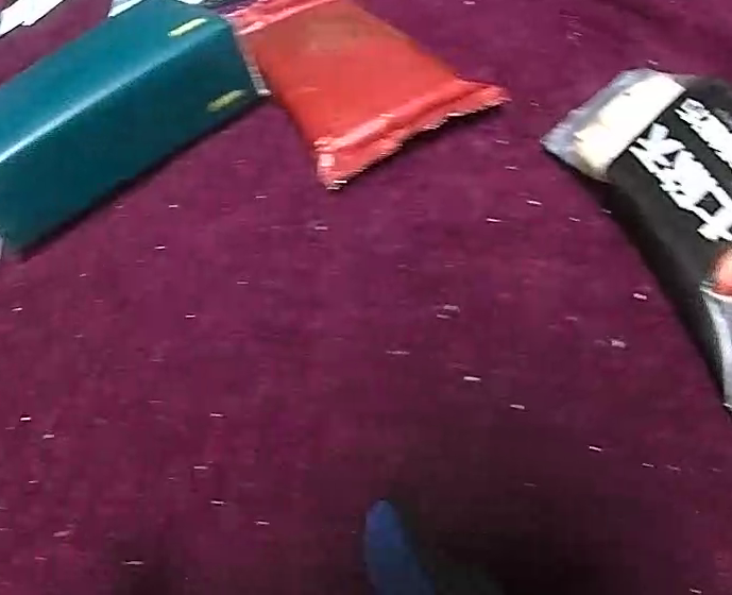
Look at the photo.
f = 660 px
Give the depth of pixel (63, 466) relative to the camera. A rough figure will do. Write numbers in words.
nineteen centimetres
Please tell me the depth of pixel (54, 95) as seen from the camera. A rough figure will do. Write numbers in words.
twenty-six centimetres
Tell me the distance from the viewpoint to pixel (408, 339). A rough figure will do. Write numbers in words.
twenty centimetres
Which one is closer to the lens, pixel (242, 303) or pixel (426, 47), in this image?
pixel (242, 303)
